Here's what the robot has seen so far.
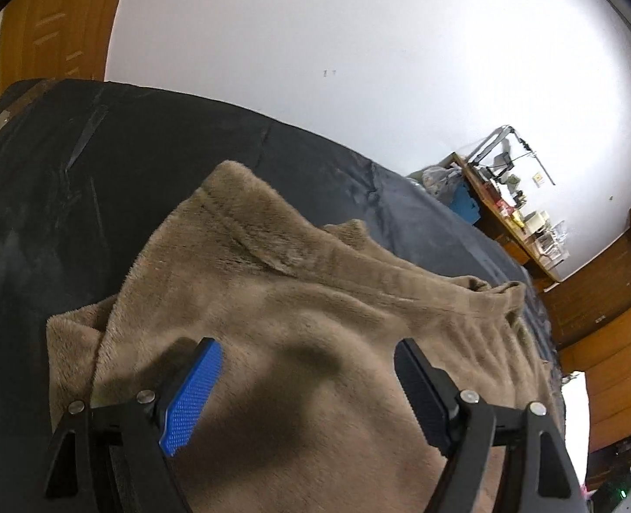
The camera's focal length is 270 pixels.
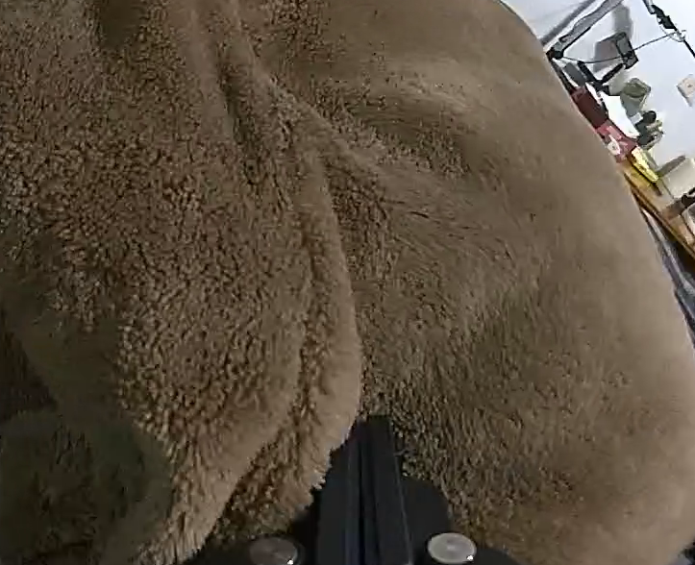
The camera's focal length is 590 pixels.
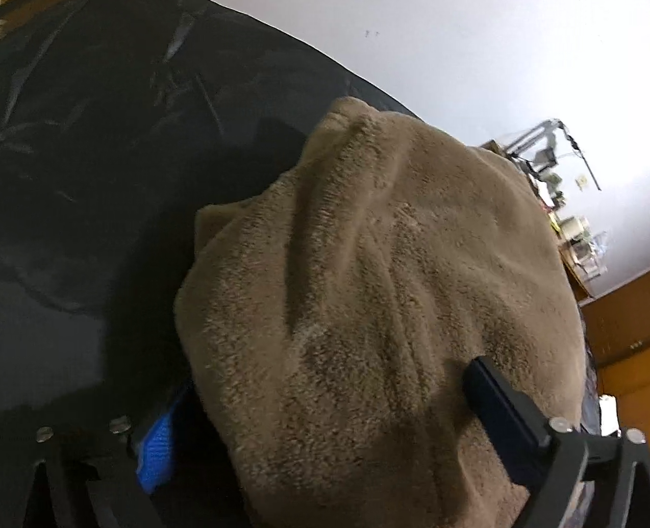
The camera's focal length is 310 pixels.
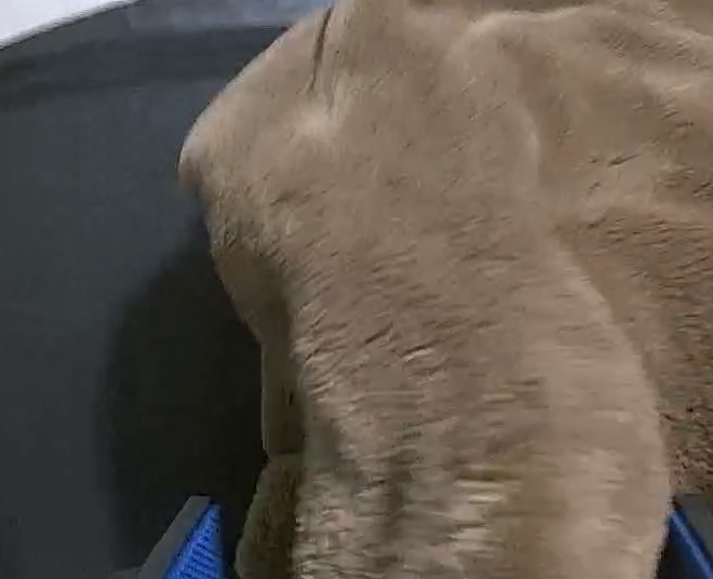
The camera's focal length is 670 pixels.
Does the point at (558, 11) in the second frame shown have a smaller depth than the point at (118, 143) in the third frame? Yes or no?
No.
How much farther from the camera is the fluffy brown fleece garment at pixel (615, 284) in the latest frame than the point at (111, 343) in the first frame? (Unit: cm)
5.0 centimeters.
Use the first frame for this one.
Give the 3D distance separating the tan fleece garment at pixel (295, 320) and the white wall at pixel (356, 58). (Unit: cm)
146.3 centimeters.
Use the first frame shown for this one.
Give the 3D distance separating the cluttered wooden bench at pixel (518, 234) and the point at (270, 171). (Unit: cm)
190.1 centimeters.
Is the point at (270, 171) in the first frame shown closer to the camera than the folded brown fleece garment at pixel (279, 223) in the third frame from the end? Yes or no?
No.
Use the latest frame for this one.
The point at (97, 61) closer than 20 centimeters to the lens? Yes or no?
No.
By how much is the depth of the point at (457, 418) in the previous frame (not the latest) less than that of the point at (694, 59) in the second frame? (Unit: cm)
192.0 centimeters.
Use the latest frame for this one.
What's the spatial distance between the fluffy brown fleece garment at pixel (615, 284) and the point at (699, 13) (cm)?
13.0 centimeters.
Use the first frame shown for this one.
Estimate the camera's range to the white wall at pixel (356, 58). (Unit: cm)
110.6 centimeters.
